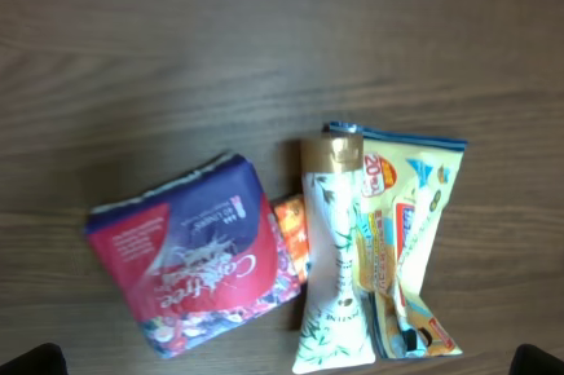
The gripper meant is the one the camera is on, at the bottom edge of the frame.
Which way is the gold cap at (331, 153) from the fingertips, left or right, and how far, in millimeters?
Right 38 mm.

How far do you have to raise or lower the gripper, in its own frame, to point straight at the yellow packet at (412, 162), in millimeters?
Down 43 mm.

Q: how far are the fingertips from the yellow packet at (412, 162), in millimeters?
304 mm.

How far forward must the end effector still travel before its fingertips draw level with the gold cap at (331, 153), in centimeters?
22.5 cm.

